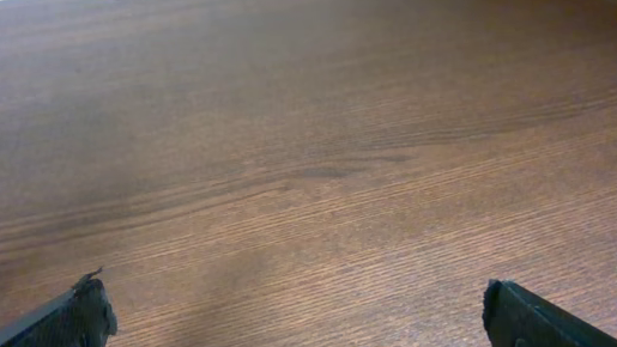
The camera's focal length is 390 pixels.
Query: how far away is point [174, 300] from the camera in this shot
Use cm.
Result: roughly 23.4 cm
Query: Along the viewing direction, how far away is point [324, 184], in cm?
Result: roughly 29.2 cm
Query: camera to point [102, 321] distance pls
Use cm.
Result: roughly 9.2 cm
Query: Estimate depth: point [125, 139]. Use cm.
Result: roughly 32.3 cm
